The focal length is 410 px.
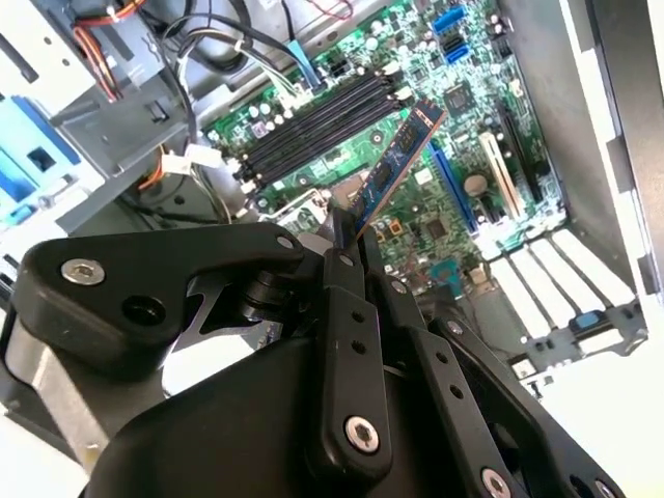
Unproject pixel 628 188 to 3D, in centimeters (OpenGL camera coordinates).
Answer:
(15.2, 3.1, -20.7)

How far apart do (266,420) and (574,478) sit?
0.060 m

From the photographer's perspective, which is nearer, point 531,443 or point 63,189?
point 531,443

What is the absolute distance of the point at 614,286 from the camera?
12.14 inches

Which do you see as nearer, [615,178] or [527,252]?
[615,178]

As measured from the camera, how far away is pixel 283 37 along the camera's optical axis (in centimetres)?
32.2

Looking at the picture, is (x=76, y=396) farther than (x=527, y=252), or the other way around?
(x=527, y=252)

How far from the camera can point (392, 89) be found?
12.61 inches

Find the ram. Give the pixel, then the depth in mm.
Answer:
(399, 155), 145 mm

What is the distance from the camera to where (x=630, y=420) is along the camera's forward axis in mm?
542

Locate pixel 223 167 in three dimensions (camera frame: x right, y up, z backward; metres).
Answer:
(-0.097, 0.073, -0.371)

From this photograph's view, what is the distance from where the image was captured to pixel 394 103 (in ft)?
1.066

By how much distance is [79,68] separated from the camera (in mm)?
189

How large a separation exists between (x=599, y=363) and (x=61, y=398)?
0.292 m

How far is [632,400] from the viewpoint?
1.720 feet

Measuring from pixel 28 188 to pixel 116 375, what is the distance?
198 mm

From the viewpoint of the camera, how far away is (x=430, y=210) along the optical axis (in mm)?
380

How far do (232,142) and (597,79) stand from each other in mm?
264
